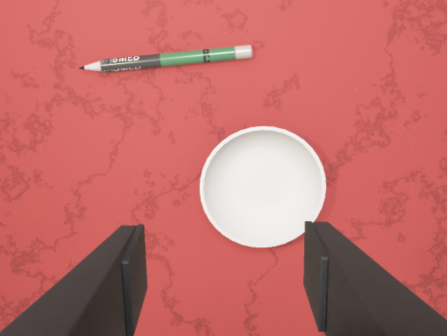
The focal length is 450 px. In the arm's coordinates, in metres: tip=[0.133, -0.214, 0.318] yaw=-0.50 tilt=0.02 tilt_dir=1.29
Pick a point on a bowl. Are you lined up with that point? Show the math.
Bowl: pixel (262, 186)
Where the gripper would land: (224, 105)
Offset right in the picture ≈ 0.032 m
Offset up in the picture ≈ -0.070 m
Picture right, in the arm's axes = (cos(yaw), sin(yaw)) = (cos(-0.50), sin(-0.50)) = (0.878, -0.479)
Picture up, in the arm's axes = (-sin(yaw), cos(yaw)) = (0.479, 0.878)
Move = offset right · picture right + offset up · picture up = 0.032 · (0.878, -0.479) + (-0.070) · (0.479, 0.878) = (-0.005, -0.077) m
Target = tip + move = (0.133, -0.214) + (-0.005, -0.077) = (0.128, -0.291) m
Length of the move = √((-0.005)² + (-0.077)²) = 0.077 m
Lined up (within 0.02 m)? 0.077 ≥ 0.02, so no
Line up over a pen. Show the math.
Pen: pixel (171, 59)
Where the gripper would land: (224, 105)
Offset right in the picture ≈ -0.043 m
Offset up in the picture ≈ 0.041 m
Picture right, in the arm's axes = (cos(yaw), sin(yaw)) = (cos(-0.50), sin(-0.50)) = (0.878, -0.479)
Picture up, in the arm's axes = (-sin(yaw), cos(yaw)) = (0.479, 0.878)
Move = offset right · picture right + offset up · picture up = -0.043 · (0.878, -0.479) + 0.041 · (0.479, 0.878) = (-0.018, 0.057) m
Target = tip + move = (0.133, -0.214) + (-0.018, 0.057) = (0.115, -0.157) m
Length of the move = √((-0.018)² + 0.057²) = 0.060 m
Already lined up (within 0.02 m)? 0.060 ≥ 0.02, so no
